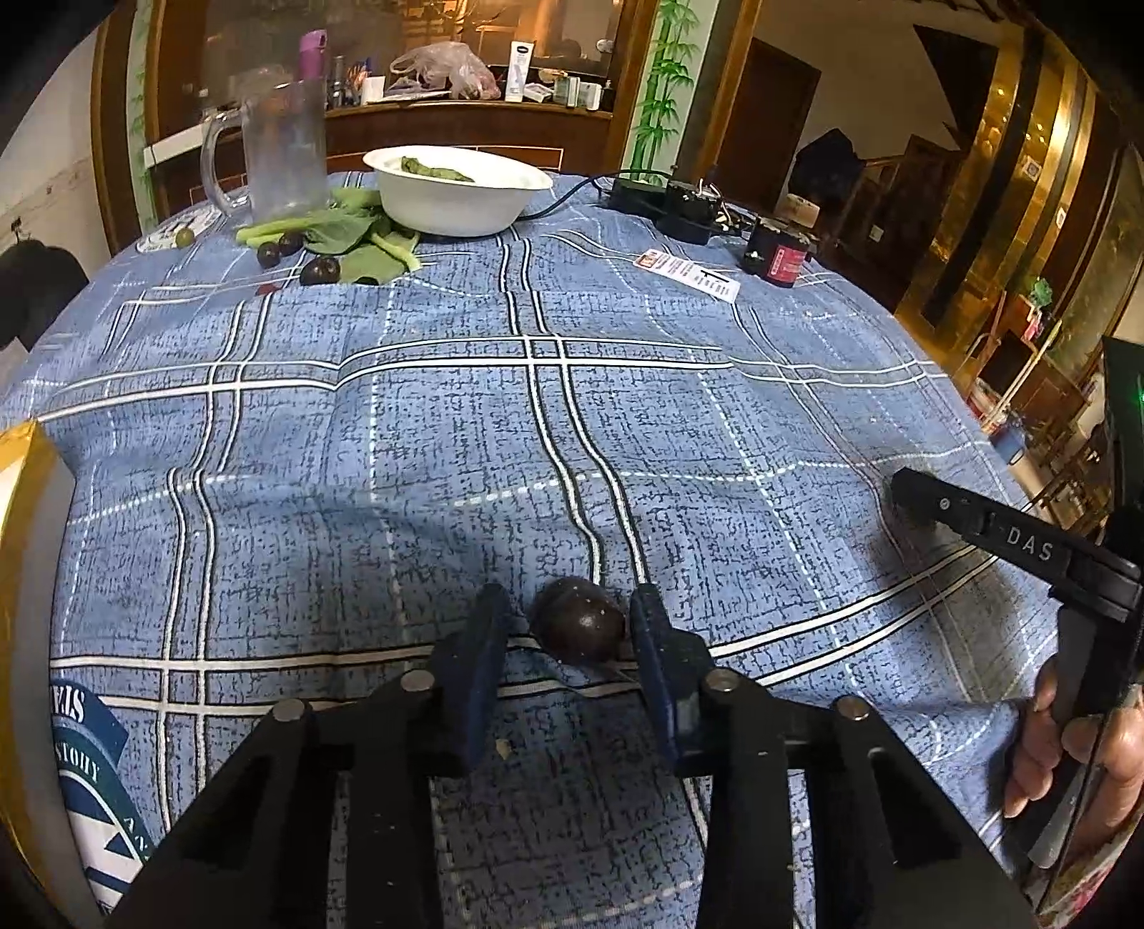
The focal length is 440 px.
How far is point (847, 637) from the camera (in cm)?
13.4
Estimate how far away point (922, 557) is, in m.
0.166
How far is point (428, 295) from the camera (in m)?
0.221
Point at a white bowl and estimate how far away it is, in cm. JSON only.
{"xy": [427, 204], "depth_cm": 24.5}
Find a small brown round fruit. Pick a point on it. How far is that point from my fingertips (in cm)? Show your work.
Where the fingertips would meet: at (569, 595), depth ≈ 13.1 cm
Small brown round fruit: at (578, 624), depth ≈ 10.7 cm
Ahead = object depth - fingertip depth = 10.7 - 13.1 = -2.4 cm
Right of the fingertips ≈ 0.2 cm
Down from the fingertips ≈ 0.1 cm
Distance = √(ahead² + right² + down²) = √((-2.4)² + 0.2² + 0.1²) = 2.4 cm
